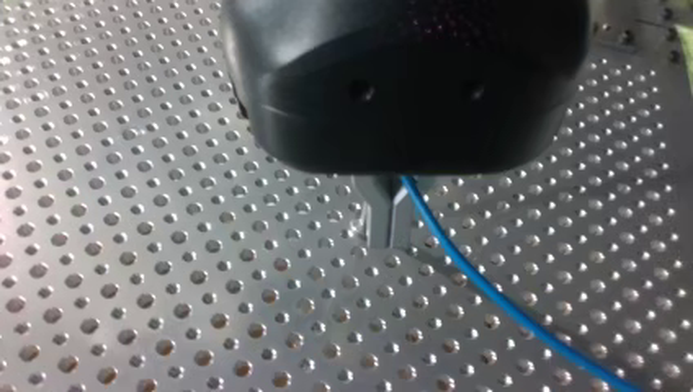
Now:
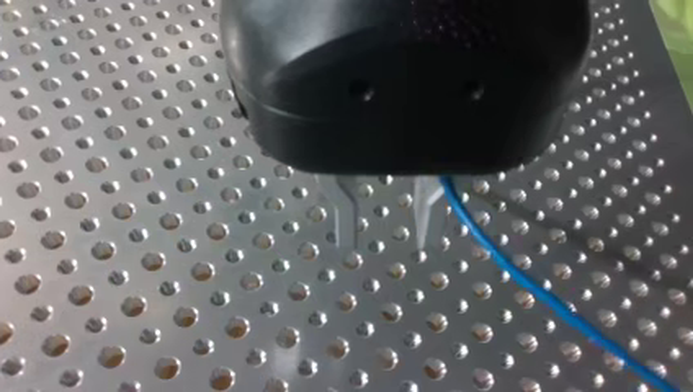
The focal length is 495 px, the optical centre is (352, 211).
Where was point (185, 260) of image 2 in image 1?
[230, 358]
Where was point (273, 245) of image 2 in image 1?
[303, 346]
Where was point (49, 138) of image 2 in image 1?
[128, 243]
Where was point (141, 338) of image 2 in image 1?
out of view
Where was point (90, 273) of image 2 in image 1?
[155, 368]
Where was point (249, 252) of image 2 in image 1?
[282, 351]
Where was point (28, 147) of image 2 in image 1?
[111, 252]
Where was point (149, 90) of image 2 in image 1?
[208, 196]
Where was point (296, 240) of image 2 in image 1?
[323, 341]
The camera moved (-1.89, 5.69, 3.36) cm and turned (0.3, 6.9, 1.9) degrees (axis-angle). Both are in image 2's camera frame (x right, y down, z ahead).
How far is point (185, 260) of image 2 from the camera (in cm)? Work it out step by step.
In image 1: (230, 358)
Lens distortion: small
With the camera's turn undone = (230, 358) rotated by (-0.3, -6.9, -1.9) degrees = (170, 372)
Disparity in y = 372 - 260 = 112 px
Pixels from centre = 372 - 211 = 161 px
Depth = (focal length * move down - pixels from centre * move ahead) / disparity = (495 * 5.69 - 161 * 3.36) / 112 = (2816.55 - 540.96) / 112 = 2275.59 / 112 = 20.3 cm
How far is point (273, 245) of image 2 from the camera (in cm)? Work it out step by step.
In image 1: (303, 346)
Lens distortion: small
With the camera's turn undone = (303, 346) rotated by (-0.3, -6.9, -1.9) degrees = (246, 354)
Disparity in y = 354 - 245 = 109 px
Pixels from centre = 354 - 211 = 143 px
Depth = (focal length * move down - pixels from centre * move ahead) / disparity = (495 * 5.69 - 143 * 3.36) / 109 = (2816.55 - 480.48) / 109 = 2336.07 / 109 = 21.4 cm
